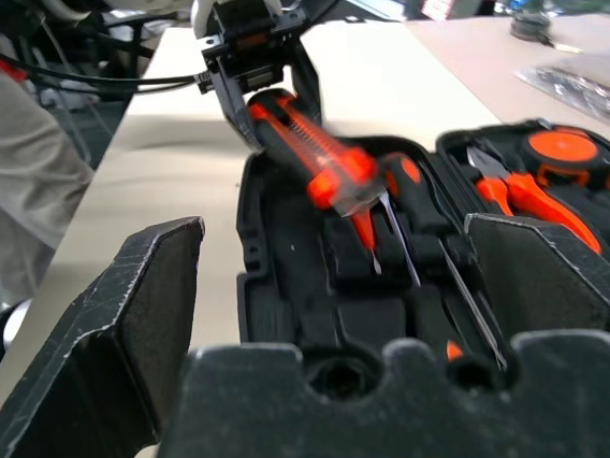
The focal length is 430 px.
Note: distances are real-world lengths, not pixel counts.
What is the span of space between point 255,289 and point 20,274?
92.0 centimetres

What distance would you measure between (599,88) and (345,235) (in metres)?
0.355

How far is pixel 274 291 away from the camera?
22.6cm

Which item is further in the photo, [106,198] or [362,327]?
[106,198]

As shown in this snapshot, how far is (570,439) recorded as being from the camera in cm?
4.0

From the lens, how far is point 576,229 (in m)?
0.251

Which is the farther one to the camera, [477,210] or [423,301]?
[477,210]

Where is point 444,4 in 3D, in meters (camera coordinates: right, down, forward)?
(0.342, -0.550, 1.015)

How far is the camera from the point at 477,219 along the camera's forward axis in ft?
0.323

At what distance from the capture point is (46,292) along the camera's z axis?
0.829ft

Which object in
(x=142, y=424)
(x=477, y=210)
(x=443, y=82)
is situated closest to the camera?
(x=142, y=424)

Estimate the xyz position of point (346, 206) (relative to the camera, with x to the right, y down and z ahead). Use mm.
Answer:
(24, -13, 241)

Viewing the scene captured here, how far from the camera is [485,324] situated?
216 mm

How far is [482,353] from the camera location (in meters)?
0.205

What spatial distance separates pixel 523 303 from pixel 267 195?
0.227m

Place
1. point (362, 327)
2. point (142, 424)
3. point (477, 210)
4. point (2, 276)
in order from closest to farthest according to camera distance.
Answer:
point (142, 424), point (362, 327), point (477, 210), point (2, 276)

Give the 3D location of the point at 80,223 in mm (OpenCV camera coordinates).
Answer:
(-159, -4, 300)

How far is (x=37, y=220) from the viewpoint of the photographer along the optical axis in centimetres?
80.6

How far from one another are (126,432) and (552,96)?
1.778 feet

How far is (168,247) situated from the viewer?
0.078 metres

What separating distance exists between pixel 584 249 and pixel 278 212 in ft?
0.733

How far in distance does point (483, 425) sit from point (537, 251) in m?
0.042

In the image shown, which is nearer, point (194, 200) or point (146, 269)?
point (146, 269)
